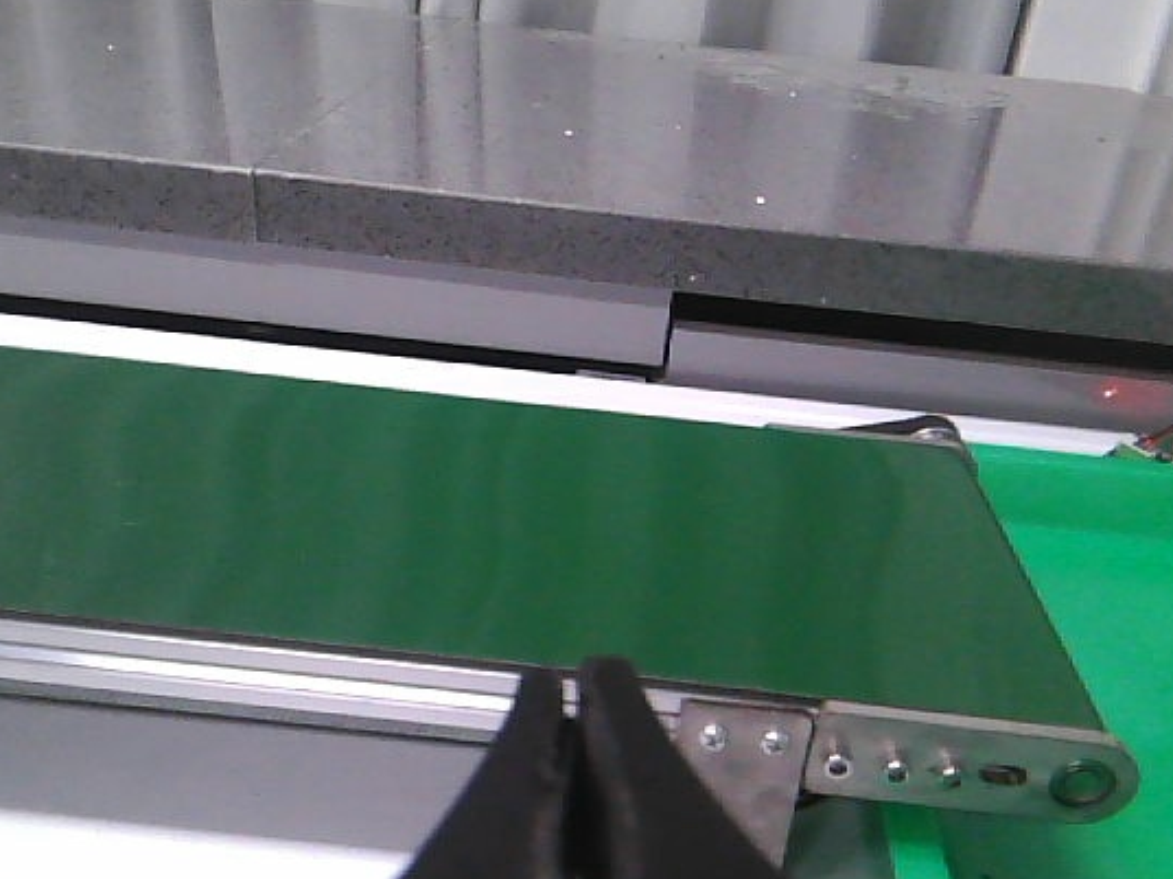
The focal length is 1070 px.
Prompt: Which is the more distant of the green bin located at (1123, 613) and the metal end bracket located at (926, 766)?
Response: The green bin is more distant.

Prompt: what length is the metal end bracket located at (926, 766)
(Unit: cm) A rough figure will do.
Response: It's about 8 cm long.

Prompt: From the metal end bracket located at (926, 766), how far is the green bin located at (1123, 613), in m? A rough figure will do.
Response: Somewhere around 0.22 m.

